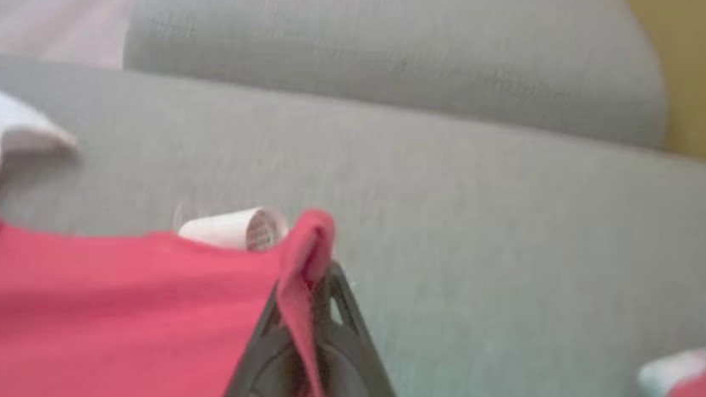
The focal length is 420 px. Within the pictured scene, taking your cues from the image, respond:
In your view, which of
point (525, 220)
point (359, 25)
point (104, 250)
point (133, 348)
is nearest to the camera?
point (133, 348)

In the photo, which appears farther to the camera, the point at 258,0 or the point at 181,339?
the point at 258,0

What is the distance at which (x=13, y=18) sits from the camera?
1005 millimetres

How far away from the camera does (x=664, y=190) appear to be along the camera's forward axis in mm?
235

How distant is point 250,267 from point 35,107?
0.18 meters

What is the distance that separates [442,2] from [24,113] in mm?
356

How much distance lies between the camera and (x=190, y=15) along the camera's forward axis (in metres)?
0.40

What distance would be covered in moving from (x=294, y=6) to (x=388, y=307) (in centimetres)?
33.9

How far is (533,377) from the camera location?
143 mm

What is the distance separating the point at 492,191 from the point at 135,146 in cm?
17.6

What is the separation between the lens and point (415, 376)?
0.14 metres

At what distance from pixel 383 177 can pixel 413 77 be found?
0.23m

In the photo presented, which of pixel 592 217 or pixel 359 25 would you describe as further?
pixel 359 25

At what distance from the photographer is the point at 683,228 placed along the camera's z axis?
21.3 centimetres

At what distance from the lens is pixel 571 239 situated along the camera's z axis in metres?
0.19

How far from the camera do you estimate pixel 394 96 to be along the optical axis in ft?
1.38

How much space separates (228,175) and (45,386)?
0.11 meters

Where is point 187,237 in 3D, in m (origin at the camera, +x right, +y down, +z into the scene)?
(-0.062, 0.014, 0.151)

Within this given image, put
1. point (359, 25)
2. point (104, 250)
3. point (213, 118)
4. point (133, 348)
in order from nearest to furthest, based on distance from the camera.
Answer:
point (133, 348)
point (104, 250)
point (213, 118)
point (359, 25)

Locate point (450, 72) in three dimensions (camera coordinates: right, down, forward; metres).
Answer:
(0.087, -0.114, 0.404)

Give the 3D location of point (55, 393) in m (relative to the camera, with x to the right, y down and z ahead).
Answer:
(-0.088, 0.057, 0.109)

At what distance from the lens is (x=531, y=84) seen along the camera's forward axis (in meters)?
0.41

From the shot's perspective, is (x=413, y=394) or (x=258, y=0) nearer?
(x=413, y=394)
